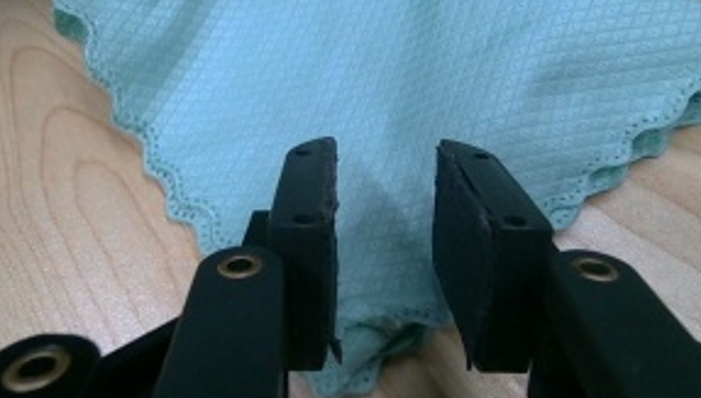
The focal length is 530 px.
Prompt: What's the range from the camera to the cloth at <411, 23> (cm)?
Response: 12.1

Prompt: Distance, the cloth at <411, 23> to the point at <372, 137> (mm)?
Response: 32

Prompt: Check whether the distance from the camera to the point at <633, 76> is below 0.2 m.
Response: Yes.

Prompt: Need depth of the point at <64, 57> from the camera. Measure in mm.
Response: 150

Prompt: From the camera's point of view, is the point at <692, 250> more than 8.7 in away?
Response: No.

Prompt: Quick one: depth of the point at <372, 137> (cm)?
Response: 11.0

